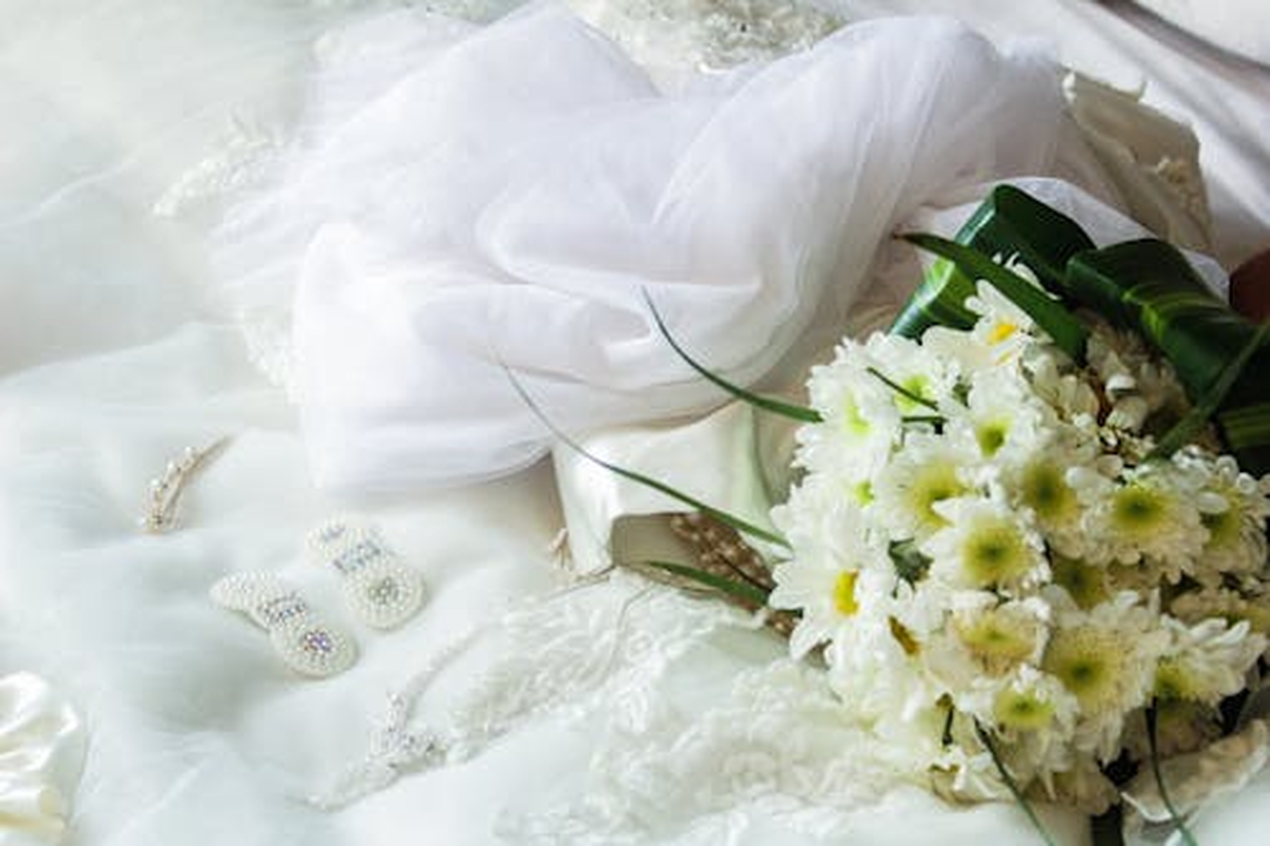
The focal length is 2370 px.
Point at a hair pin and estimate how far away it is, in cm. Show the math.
Location: (176, 486)
Opposite edges: (143, 529), (227, 435)
Size in the image = √((227 − 143)² + (529 − 435)²) = 126 px
Actual size ≈ 4.9 cm
Depth = focal length × actual size / size in the image = 2370 × 4.9 / 126 = 92.2 cm
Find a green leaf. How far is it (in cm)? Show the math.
Location: (646, 478)
Opposite edges: (504, 372), (788, 547)
Size in the image = √((788 − 504)² + (547 − 372)²) = 334 px
Actual size ≈ 11.0 cm
Depth = focal length × actual size / size in the image = 2370 × 11.0 / 334 = 78.1 cm
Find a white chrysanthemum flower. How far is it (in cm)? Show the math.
Location: (826, 570)
Opposite edges: (816, 486), (829, 641)
Size in the image = √((829 − 816)² + (641 − 486)²) = 156 px
Actual size ≈ 4.9 cm
Depth = focal length × actual size / size in the image = 2370 × 4.9 / 156 = 74.4 cm
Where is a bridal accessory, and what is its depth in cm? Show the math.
Location: (288, 623)
Opposite edges: (224, 577), (349, 666)
Size in the image = √((349 − 224)² + (666 − 577)²) = 153 px
Actual size ≈ 5.5 cm
Depth = focal length × actual size / size in the image = 2370 × 5.5 / 153 = 85.2 cm
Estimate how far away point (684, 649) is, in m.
0.807
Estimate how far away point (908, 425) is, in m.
0.740
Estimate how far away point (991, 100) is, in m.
0.893
